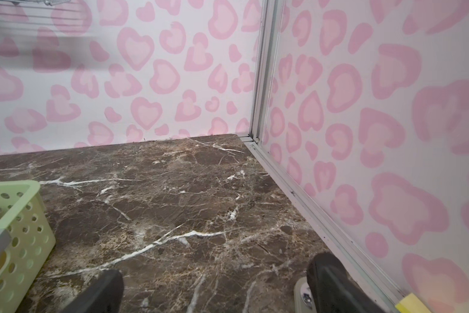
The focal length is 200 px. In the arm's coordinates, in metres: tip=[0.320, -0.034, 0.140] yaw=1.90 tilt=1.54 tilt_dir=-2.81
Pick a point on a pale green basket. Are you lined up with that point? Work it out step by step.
Pale green basket: at (24, 260)
Spot straight below the gripper: below the picture
Offset right in the picture ≈ -0.193 m
Offset up in the picture ≈ 0.072 m
Picture right, in the arm's axes = (cos(yaw), sin(yaw)) = (cos(1.90), sin(1.90)) = (-0.323, 0.946)
Picture up, in the arm's axes = (-sin(yaw), cos(yaw)) = (-0.946, -0.323)
Move = offset right × picture right + offset up × picture up = -0.193 × (-0.323, 0.946) + 0.072 × (-0.946, -0.323) = (-0.006, -0.206) m
New position = tip + move = (0.320, -0.034) + (-0.006, -0.206) = (0.314, -0.240) m
Length of the move = √((-0.006)² + (-0.206)²) = 0.206 m
Lined up (within 0.02 m)? 0.206 ≥ 0.02, so no
